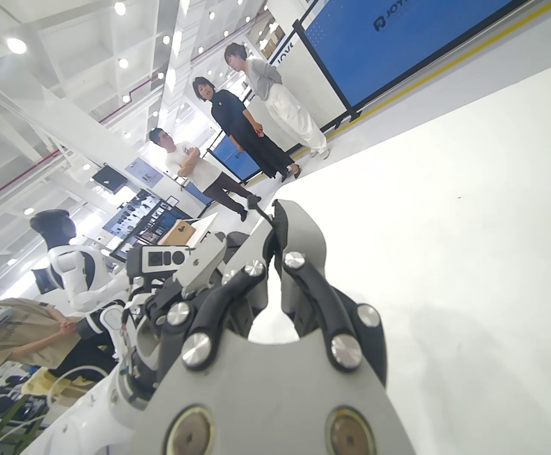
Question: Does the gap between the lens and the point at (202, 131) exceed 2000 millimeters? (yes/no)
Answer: Yes

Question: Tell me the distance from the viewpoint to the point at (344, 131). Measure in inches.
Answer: The camera is 90 inches from the point at (344, 131).

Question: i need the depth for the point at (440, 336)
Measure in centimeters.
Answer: Roughly 19 centimeters from the viewpoint.

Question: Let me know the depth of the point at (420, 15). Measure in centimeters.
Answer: Its depth is about 154 centimeters.

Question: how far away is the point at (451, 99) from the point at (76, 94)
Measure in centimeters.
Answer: About 590 centimeters.

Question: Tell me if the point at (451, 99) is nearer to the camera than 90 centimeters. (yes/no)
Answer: No

